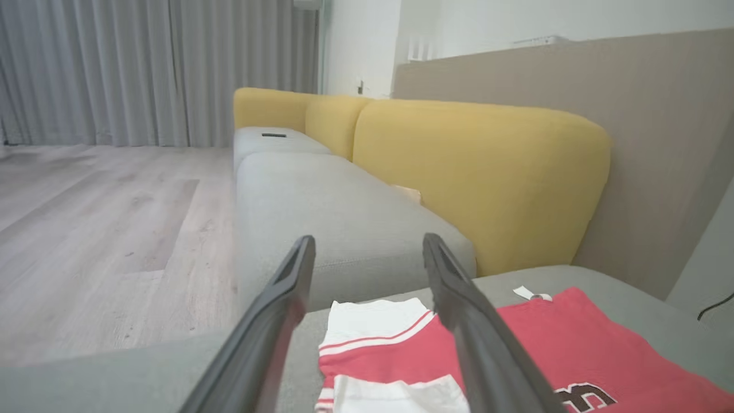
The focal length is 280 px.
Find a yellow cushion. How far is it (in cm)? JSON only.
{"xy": [503, 164], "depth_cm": 69.8}
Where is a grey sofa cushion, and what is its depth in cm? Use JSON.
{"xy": [307, 193], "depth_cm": 83.3}
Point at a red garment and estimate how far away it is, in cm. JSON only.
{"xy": [602, 367], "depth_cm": 31.1}
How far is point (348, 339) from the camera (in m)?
0.318
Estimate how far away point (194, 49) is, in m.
2.811
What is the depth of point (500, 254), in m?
0.727
